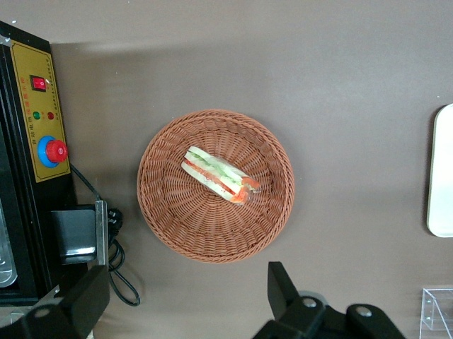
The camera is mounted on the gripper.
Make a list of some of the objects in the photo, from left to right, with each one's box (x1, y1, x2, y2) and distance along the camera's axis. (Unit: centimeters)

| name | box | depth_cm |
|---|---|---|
| brown wicker basket | [137, 109, 294, 263] | 56.7 |
| wrapped sandwich | [181, 146, 260, 204] | 44.3 |

